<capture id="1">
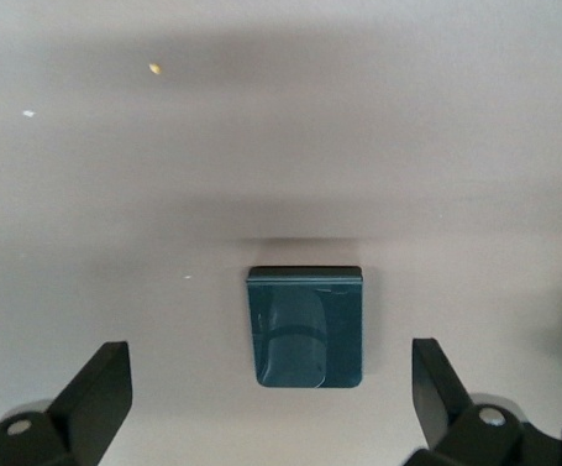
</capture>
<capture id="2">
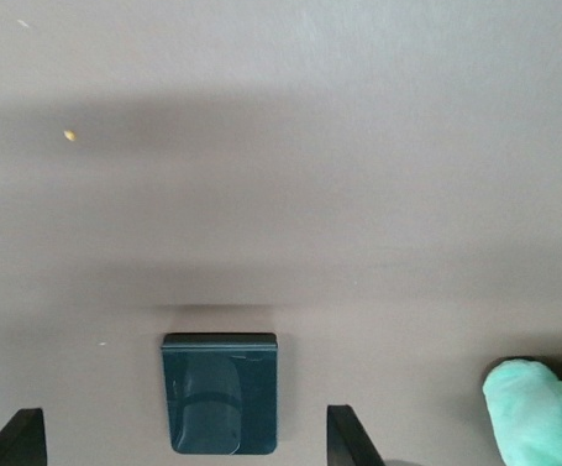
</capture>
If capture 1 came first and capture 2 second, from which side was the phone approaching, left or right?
Right
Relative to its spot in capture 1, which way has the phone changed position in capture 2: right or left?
Left
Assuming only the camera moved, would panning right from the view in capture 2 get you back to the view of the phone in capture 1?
No
